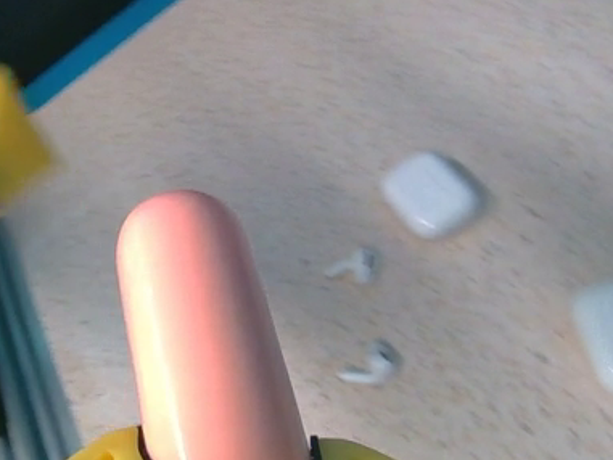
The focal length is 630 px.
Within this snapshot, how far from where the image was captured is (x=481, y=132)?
43.4cm

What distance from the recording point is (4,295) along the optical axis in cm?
51.3

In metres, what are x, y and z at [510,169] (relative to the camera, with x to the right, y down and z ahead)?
(0.126, -0.038, 0.411)

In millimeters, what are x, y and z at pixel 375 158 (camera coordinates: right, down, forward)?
(48, -50, 454)

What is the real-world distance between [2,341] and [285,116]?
292mm

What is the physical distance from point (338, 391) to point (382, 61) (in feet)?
0.88

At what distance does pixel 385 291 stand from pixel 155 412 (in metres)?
0.32

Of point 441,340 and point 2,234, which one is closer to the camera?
point 441,340

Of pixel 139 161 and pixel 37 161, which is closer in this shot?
pixel 37 161

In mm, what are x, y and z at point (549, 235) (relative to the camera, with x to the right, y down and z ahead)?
(138, 3, 378)

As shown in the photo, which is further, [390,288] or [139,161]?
[139,161]

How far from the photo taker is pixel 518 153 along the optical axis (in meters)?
0.41

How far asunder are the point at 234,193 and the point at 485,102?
7.48 inches

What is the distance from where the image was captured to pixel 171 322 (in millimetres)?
82

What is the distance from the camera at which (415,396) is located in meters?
0.35

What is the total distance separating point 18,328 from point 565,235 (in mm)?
400

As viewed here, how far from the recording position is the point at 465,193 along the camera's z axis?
390 mm

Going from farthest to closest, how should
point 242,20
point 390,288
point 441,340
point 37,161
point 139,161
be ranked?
1. point 242,20
2. point 139,161
3. point 390,288
4. point 441,340
5. point 37,161

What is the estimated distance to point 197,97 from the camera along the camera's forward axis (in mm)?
566

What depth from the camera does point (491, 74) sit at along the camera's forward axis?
45.9 cm

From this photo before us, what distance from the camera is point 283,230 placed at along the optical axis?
1.462 feet

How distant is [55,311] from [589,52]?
42.7cm

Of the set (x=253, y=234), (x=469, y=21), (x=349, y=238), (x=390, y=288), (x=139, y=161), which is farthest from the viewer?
(x=139, y=161)
